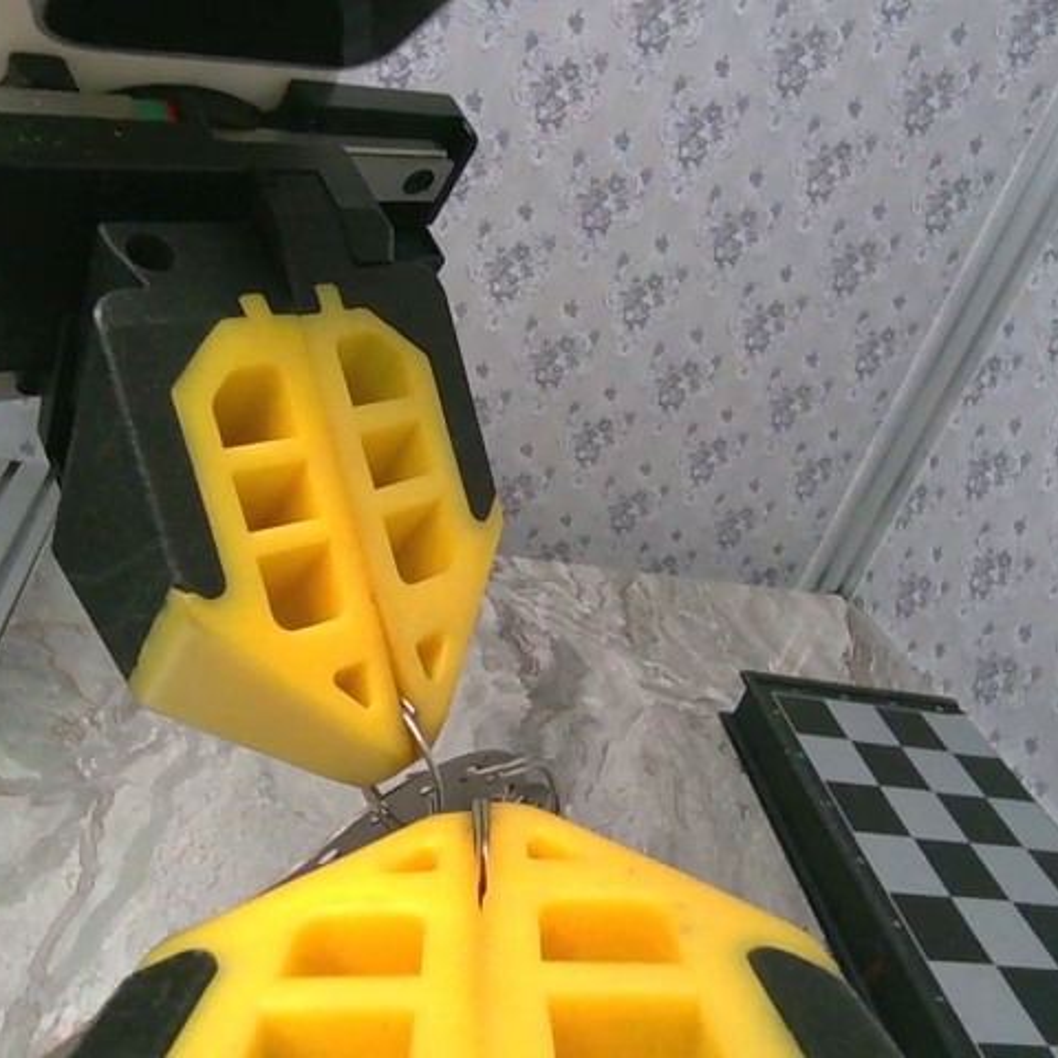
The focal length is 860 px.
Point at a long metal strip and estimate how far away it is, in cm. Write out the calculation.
Location: (1043, 197)
Edges: (957, 278), (1007, 306)
Apparent span = √((1007 − 957)² + (306 − 278)²) = 57 px
Real span ≈ 4.7 cm
Distance from the camera = focal length × real span ÷ apparent span = 860 × 4.7 ÷ 57 = 70.9 cm
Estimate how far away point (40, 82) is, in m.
0.119
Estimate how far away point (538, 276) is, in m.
0.683
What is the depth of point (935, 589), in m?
0.776
